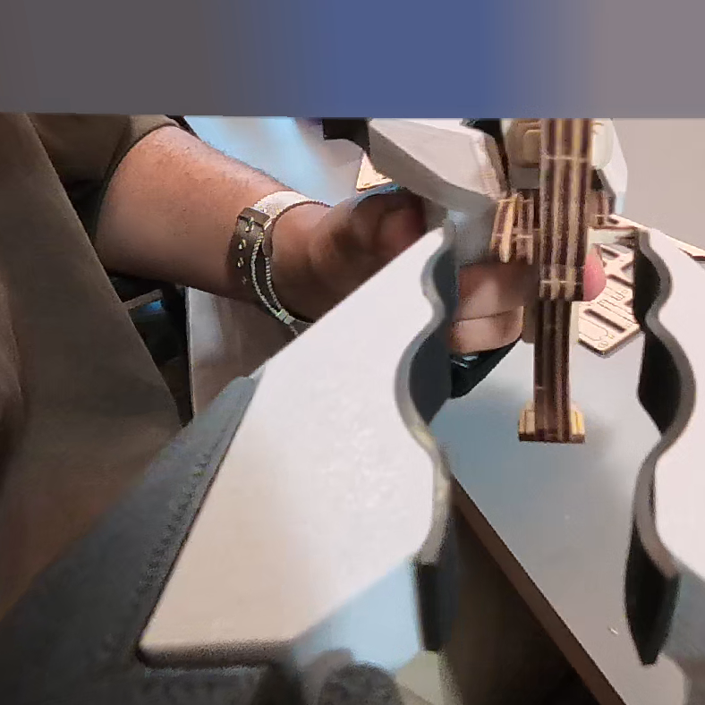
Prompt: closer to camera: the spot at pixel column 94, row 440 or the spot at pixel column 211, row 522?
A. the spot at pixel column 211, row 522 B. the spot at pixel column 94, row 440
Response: A

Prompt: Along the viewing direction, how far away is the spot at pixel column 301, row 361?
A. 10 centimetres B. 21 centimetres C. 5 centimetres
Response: A

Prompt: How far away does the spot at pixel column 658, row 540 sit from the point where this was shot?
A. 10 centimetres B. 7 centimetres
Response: B

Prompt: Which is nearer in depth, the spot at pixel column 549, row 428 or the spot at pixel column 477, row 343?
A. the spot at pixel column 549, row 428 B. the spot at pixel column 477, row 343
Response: A

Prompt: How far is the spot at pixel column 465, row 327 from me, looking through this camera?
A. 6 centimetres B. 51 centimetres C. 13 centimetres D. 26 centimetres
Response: D

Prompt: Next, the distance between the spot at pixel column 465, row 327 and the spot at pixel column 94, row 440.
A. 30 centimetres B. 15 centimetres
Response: B

